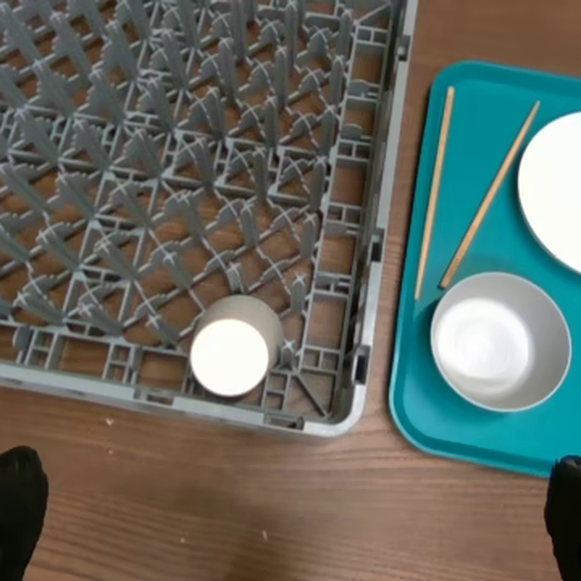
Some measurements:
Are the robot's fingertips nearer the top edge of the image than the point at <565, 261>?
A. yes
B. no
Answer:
B
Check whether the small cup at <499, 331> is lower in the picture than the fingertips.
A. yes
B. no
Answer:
B
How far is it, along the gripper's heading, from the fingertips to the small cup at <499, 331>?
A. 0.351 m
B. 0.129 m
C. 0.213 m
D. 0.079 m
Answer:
A
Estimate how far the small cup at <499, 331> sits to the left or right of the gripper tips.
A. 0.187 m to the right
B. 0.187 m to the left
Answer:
A
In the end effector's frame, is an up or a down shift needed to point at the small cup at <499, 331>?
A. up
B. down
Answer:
B
